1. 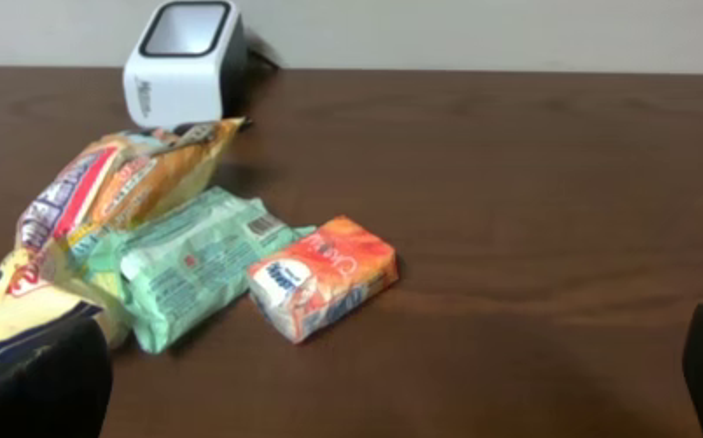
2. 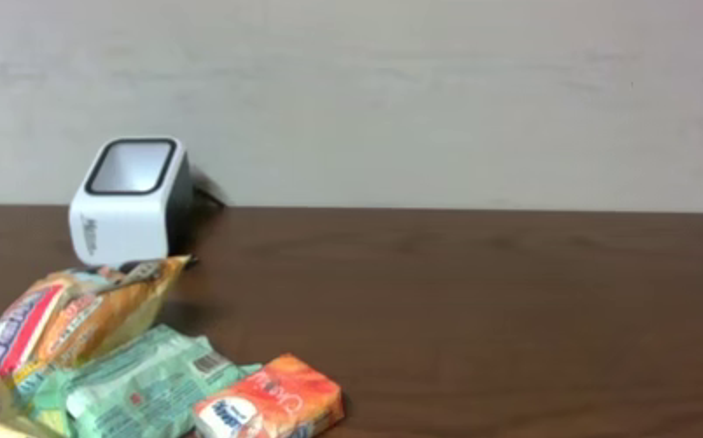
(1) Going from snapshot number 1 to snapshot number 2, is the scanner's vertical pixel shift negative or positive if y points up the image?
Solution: Negative.
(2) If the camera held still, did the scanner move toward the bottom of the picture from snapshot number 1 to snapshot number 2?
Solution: Yes.
